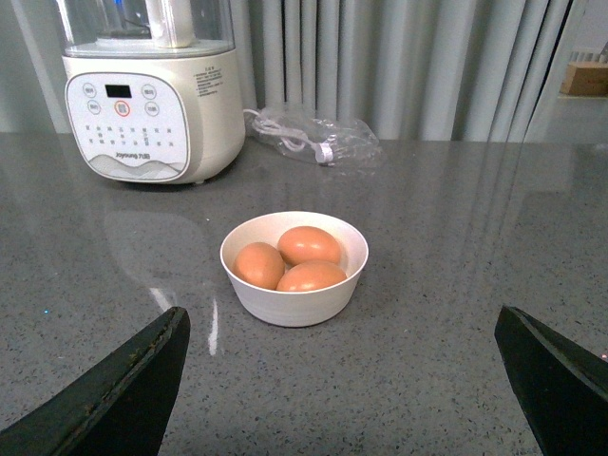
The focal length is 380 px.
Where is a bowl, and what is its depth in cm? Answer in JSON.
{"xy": [292, 309], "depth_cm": 27.3}
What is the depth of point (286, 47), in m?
0.652
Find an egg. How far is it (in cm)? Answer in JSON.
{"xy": [258, 266], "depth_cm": 29.9}
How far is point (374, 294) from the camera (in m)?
0.332
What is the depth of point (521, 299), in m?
0.324
